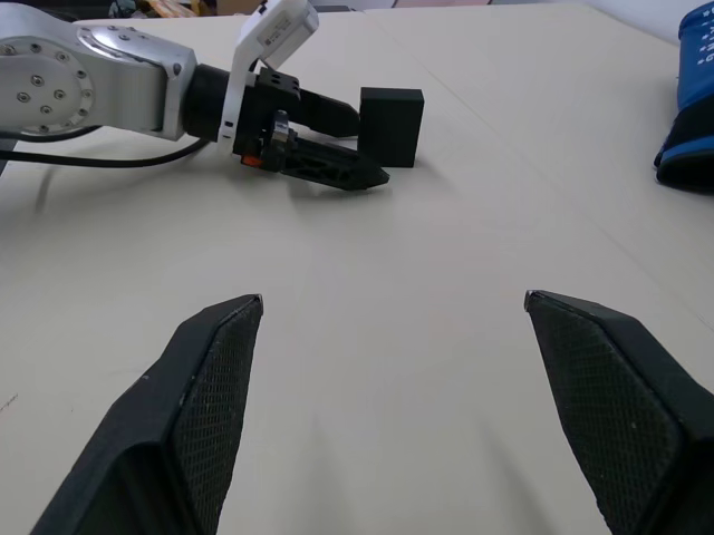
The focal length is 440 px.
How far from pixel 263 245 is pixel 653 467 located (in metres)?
0.229

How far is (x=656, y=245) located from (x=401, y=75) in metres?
0.306

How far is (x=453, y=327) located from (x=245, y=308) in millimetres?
158

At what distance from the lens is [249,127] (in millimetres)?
286

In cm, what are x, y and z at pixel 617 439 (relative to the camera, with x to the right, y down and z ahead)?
(4.2, 2.7, 6.9)

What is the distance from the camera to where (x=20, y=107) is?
24.7 cm

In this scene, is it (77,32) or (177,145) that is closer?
(77,32)

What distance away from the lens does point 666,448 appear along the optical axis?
5.9 centimetres

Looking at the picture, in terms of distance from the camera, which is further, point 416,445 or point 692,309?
point 692,309

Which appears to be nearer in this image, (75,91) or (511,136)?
(75,91)

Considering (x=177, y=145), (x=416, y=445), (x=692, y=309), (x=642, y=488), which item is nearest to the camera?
(x=642, y=488)

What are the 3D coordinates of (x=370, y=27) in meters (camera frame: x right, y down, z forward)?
(0.026, -0.323, 0.587)

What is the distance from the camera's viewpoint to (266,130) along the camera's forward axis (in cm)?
28.8

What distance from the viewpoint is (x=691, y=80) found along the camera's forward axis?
0.389 m

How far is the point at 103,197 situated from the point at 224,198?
7.9cm

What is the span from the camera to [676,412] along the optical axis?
59mm

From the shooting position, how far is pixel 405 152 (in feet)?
1.088

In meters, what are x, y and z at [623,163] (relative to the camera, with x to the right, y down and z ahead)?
(0.228, -0.087, 0.365)

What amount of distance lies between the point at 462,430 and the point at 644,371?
136mm

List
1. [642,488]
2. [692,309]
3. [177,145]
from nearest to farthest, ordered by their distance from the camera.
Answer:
[642,488]
[692,309]
[177,145]

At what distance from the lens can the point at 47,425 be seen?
181 mm

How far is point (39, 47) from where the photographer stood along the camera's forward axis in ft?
0.769

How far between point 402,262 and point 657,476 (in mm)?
206
